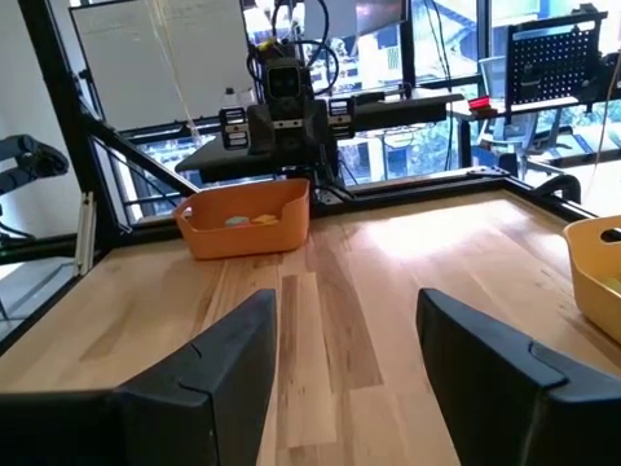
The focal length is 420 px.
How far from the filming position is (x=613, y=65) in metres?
2.12

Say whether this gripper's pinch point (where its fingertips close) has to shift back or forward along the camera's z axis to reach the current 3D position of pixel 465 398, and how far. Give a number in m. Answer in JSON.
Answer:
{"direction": "back", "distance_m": 0.029}

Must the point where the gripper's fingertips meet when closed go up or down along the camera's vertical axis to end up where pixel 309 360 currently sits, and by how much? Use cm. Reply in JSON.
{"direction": "down", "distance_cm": 9.7}

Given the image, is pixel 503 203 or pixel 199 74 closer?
pixel 503 203

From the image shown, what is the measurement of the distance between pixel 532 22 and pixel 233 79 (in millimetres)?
1925

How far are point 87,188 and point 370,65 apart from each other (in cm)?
306.1

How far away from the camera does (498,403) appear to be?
2.69 inches

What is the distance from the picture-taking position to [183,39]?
115.88 inches

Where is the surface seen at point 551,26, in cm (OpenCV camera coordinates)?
(117.5, -100.5, 202.8)

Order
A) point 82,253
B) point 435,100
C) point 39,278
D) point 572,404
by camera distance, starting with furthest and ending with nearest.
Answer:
point 39,278, point 435,100, point 82,253, point 572,404

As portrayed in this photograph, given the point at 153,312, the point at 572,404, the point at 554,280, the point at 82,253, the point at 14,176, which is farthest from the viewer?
the point at 14,176

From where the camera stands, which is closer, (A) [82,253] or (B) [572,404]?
(B) [572,404]

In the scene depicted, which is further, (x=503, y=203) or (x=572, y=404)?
(x=503, y=203)

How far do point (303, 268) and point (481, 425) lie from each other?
49.8 centimetres

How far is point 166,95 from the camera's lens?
10.086 feet

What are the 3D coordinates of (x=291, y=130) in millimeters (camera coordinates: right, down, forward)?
(-25, -140, 573)

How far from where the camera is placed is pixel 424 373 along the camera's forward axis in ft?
1.14

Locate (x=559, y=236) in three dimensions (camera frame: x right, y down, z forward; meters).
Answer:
(0.328, 0.004, 0.549)

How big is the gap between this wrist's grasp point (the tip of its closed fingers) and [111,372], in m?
0.38

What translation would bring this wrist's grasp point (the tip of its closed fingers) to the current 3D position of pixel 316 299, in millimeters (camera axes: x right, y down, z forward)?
(-4, 58, 376)

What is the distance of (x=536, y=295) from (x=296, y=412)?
273 mm

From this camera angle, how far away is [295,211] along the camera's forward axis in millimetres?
616

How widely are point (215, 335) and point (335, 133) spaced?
543 mm

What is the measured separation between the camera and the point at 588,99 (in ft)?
7.09

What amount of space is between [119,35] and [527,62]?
2.62 meters

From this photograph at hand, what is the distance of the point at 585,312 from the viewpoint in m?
0.38

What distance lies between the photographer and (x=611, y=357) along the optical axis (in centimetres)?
33.0
